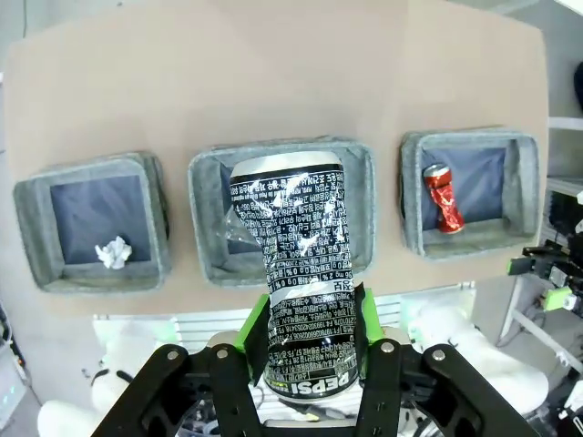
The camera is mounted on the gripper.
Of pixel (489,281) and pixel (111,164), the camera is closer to pixel (111,164).
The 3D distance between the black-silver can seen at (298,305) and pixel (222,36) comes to 0.508 meters.
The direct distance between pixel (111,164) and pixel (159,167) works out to 0.097 meters.
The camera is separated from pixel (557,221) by 1.405 meters.
